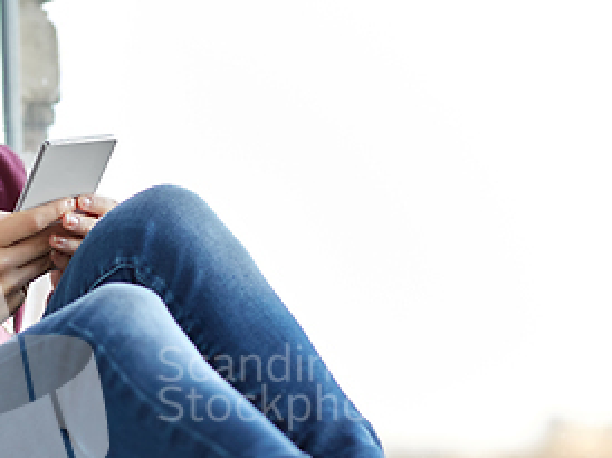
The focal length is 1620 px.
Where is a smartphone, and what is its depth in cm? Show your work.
Pixel: (65, 168)
Edge pixels: (16, 204), (115, 139)
Span in the image = sqrt((115 - 16)^2 + (204 - 139)^2) = 118 px
Actual span ≈ 12.0 cm
Depth = focal length * actual span / span in the image = 1620 * 12.0 / 118 = 164.7 cm
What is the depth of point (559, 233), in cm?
170.6
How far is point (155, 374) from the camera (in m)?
1.306
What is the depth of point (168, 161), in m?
2.012
